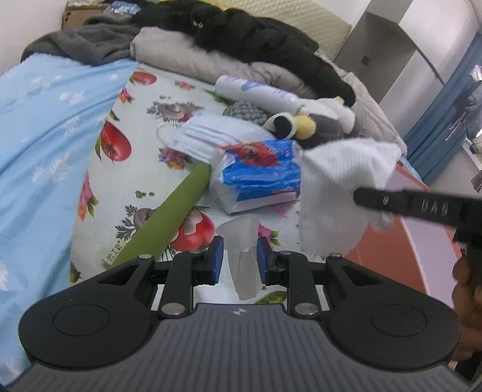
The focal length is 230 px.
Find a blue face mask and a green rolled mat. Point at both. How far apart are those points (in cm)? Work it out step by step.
Blue face mask: at (211, 136), depth ≈ 34.0 cm
Green rolled mat: at (169, 223), depth ≈ 24.4 cm
Difference across the image ≈ 12.5 cm
Depth difference = 34.0 - 24.4 = 9.6 cm
Distance = √(difference across the image² + depth difference²) = √(12.5² + 9.6²) = 15.8 cm
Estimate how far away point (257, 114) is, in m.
0.444
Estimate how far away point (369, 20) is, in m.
1.428
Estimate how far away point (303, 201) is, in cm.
22.0
